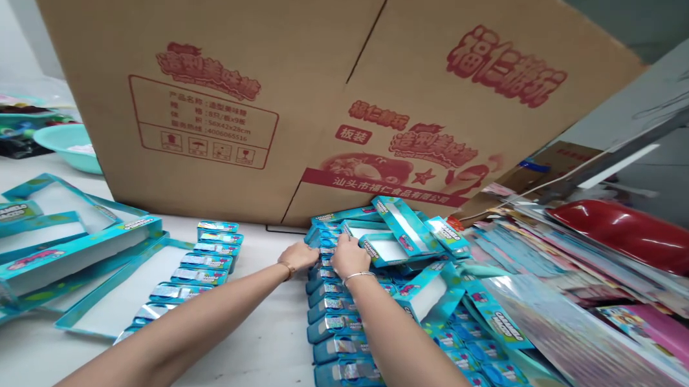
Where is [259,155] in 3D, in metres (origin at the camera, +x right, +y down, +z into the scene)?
(-0.184, -0.109, 0.415)

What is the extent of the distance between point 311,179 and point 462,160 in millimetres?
387

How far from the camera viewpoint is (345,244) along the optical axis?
0.43 meters

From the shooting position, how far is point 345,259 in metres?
0.39

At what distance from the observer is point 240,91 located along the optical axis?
12.81 inches

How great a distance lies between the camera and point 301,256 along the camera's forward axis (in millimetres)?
377

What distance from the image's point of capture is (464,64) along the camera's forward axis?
39.6 centimetres

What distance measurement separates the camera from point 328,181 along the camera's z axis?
517 mm

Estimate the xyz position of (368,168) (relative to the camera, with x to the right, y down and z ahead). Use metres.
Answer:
(0.053, -0.080, 0.518)

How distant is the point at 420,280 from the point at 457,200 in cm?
40.6

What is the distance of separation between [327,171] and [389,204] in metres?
0.25

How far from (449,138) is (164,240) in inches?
28.11

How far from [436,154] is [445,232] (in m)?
0.25

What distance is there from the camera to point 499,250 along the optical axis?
77.9 centimetres

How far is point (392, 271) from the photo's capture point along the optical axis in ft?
1.62

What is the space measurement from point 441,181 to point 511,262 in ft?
1.44

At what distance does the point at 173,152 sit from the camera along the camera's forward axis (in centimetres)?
36.2

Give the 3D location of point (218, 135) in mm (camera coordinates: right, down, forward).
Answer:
(-245, -151, 363)
